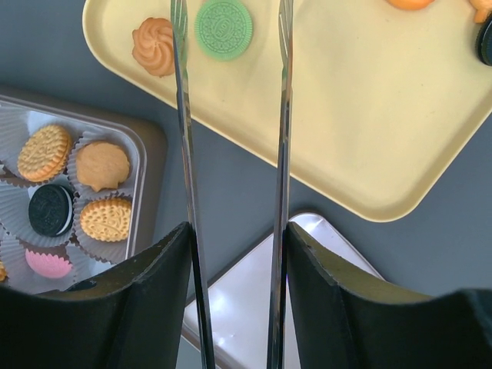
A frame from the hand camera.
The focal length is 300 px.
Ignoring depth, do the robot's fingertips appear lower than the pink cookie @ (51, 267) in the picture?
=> No
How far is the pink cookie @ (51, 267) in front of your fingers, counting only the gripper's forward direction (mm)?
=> 38 mm
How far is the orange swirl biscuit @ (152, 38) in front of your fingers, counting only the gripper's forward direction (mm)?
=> 149 mm
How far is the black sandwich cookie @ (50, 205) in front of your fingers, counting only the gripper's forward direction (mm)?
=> 73 mm
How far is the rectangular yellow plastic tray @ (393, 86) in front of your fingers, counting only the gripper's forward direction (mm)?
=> 135 mm
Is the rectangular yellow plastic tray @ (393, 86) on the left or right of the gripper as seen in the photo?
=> Right
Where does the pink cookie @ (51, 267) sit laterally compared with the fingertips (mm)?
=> Left by 172 mm
